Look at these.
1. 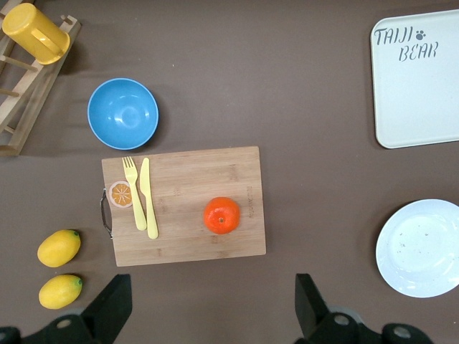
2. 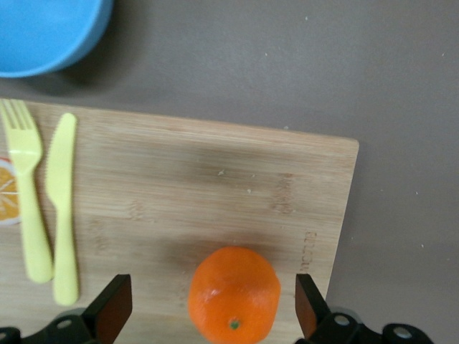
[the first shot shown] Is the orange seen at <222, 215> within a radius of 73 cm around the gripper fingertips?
Yes
